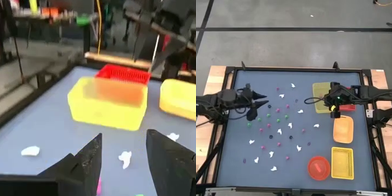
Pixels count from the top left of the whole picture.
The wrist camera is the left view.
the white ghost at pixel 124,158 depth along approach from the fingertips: 22 centimeters.
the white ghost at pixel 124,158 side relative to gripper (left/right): Right.
